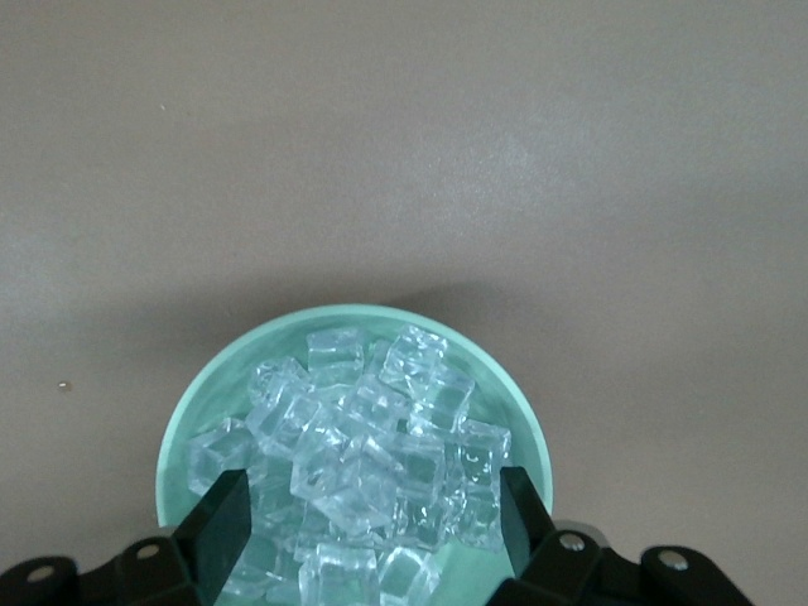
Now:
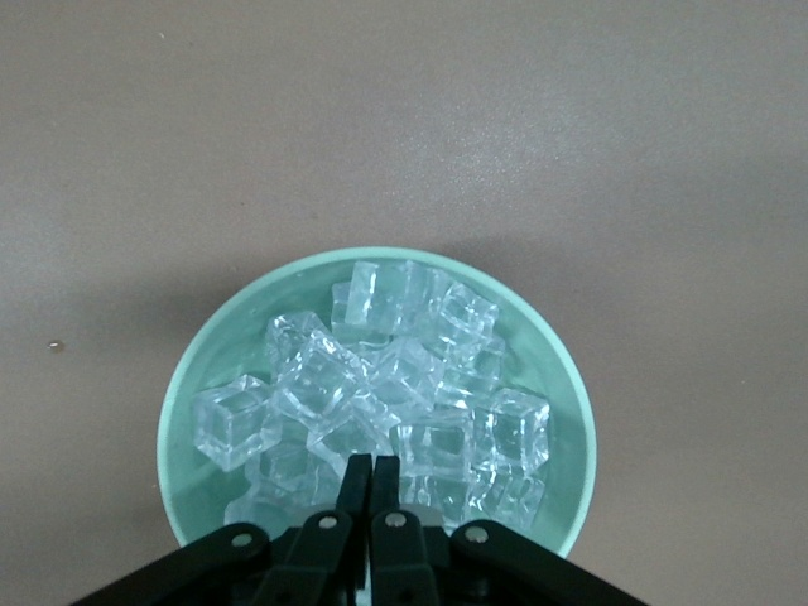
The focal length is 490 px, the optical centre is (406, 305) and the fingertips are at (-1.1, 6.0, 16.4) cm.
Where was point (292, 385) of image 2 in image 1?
[271, 427]
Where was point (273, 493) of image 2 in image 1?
[262, 524]
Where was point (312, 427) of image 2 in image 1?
[293, 461]
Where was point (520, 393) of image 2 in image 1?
[485, 424]
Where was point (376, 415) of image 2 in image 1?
[345, 452]
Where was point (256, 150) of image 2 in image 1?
[247, 207]
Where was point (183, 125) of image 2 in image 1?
[181, 185]
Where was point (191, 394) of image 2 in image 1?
[185, 438]
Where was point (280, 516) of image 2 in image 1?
[270, 546]
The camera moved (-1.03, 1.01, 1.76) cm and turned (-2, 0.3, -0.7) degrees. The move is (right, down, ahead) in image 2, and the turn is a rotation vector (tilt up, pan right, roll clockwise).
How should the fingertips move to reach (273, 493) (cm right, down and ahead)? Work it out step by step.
Match in image 1: (262, 524)
Lens distortion: small
With the camera's turn undone = (262, 524) rotated by (2, -0.3, 0.7) degrees = (259, 502)
Shift in x = 259 - 273 = -14 px
Pixels from centre = 259 - 406 = -147 px
Depth = (focal length * move right - pixels from centre * move ahead) / shift = (490 * (-1.03) - (-147) * 1.76) / (-14) = (-504.7 - (-258.72)) / (-14) = -245.98 / (-14) = 17.6 cm
Right of the camera = (x - centre x) * depth / focal length = (273 - 406) * 17.6 / 490 = -4.8 cm
Down from the camera = (y - centre y) * depth / focal length = (493 - 305) * 17.6 / 490 = 6.8 cm
From the fingertips = (right, down, depth) - fingertips = (-4.8, 6.8, 17.6) - (-1.1, 6.0, 16.4) = (-3.7, 0.8, 1.2) cm
Between the fingers? maybe
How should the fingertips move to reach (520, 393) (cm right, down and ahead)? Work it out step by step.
Match in image 1: (485, 424)
Lens distortion: small
With the camera's turn undone = (485, 424) rotated by (2, -0.3, 0.7) degrees = (480, 407)
Shift in x = 480 - 520 = -40 px
Pixels from centre = 480 - 406 = 74 px
Depth = (focal length * move right - pixels from centre * move ahead) / shift = (490 * (-1.03) - 74 * 1.76) / (-40) = (-504.7 - 130.24) / (-40) = -634.94 / (-40) = 15.9 cm
Right of the camera = (x - centre x) * depth / focal length = (520 - 406) * 15.9 / 490 = 3.7 cm
Down from the camera = (y - centre y) * depth / focal length = (393 - 305) * 15.9 / 490 = 2.9 cm
From the fingertips = (right, down, depth) - fingertips = (3.7, 2.9, 15.9) - (-1.1, 6.0, 16.4) = (4.8, -3.1, -0.5) cm
Between the fingers? no
